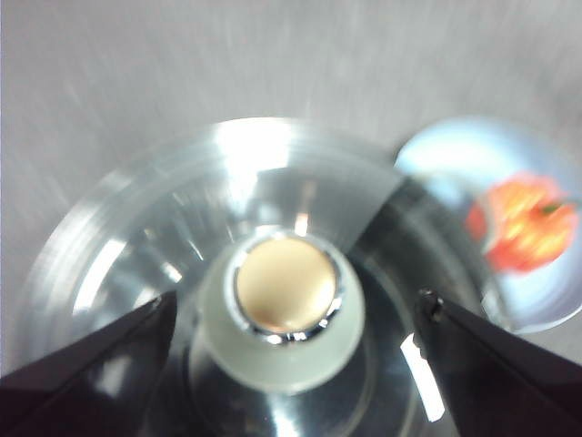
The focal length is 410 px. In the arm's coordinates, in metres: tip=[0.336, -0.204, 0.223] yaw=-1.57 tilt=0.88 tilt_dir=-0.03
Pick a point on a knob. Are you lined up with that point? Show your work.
Knob: pixel (286, 310)
Where the gripper would land if it went straight down: (295, 321)
Gap right in the image ≈ -0.004 m
Gap up in the image ≈ 0.004 m
Image right, in the arm's axes = (cos(yaw), sin(yaw)) = (cos(-1.57), sin(-1.57)) = (0.001, -1.000)
Image up, in the arm's axes = (-sin(yaw), cos(yaw)) = (1.000, 0.001)
Move = gap right × image right + gap up × image up = -0.004 × (0.001, -1.000) + 0.004 × (1.000, 0.001) = (0.004, 0.004) m
New position = tip + move = (0.336, -0.204) + (0.004, 0.004) = (0.340, -0.200) m
Distance to move = √(0.004² + 0.004²) = 0.006 m
Lined up (within 0.02 m)? 0.006 < 0.02, so yes
